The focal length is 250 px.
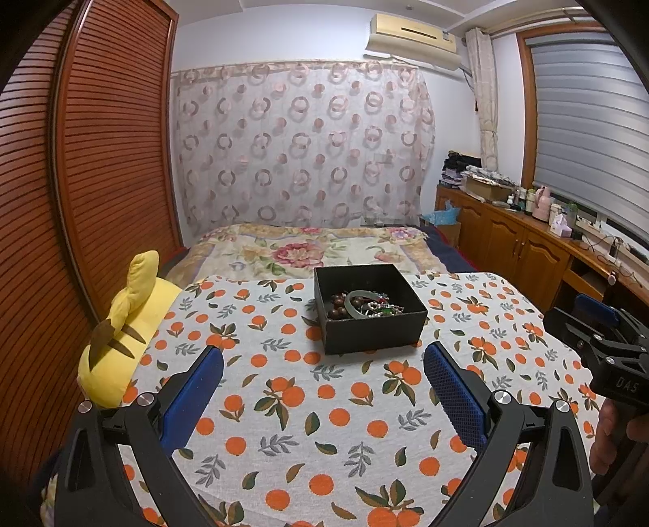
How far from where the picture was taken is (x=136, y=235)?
0.799m

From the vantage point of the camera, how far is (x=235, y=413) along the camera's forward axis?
0.220 metres

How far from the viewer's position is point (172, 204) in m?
1.109

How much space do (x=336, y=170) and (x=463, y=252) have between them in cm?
127.7

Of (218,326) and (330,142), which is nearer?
(218,326)

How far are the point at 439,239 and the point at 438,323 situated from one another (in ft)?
3.988

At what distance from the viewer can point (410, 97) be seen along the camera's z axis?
66.88 inches

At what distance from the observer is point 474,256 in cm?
169.2

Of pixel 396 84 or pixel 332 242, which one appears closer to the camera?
pixel 332 242

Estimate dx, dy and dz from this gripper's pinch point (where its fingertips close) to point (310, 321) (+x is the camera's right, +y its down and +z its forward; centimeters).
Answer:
(-1.9, 3.1, 22.8)

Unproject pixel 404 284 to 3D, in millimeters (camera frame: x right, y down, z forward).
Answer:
(116, 13, 349)

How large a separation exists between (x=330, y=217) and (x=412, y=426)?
83.17 inches

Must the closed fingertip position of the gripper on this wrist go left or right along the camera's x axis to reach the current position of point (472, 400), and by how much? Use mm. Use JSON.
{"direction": "right", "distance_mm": 50}

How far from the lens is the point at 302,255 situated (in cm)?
122.7

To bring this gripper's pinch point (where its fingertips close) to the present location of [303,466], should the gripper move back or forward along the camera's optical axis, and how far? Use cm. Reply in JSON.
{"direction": "forward", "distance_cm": 4.5}

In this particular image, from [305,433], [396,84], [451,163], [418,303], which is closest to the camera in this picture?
[305,433]

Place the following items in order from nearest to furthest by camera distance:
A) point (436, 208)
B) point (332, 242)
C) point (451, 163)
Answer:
point (332, 242), point (451, 163), point (436, 208)

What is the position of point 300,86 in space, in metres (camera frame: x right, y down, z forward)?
(-0.195, -1.575, 1.623)

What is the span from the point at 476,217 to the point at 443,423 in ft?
6.157

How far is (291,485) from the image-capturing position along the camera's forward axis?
0.158m

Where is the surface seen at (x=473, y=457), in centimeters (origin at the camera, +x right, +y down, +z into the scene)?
(14.8, 18.1, 16.5)

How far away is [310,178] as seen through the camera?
6.638 feet

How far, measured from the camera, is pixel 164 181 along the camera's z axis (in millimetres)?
999

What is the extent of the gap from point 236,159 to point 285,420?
2.120m

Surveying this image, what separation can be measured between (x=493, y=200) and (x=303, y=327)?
182.3cm

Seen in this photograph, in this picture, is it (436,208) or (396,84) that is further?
(436,208)

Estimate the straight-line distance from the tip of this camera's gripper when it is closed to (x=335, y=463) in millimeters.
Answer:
144
